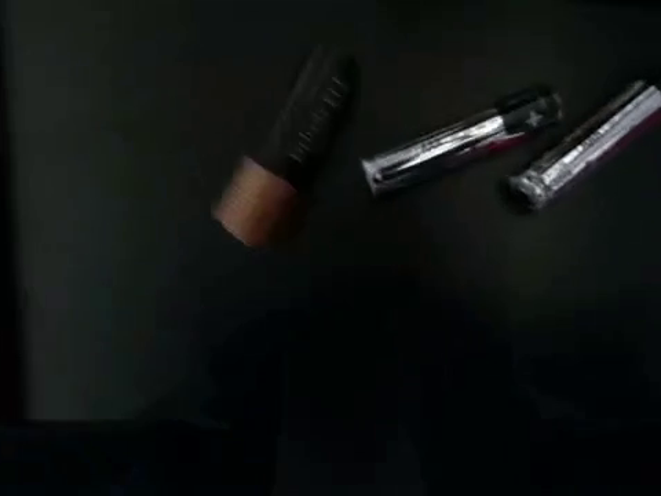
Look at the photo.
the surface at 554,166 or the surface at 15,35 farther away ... The surface at 15,35
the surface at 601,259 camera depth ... 11 cm
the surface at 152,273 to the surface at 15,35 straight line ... 8 cm
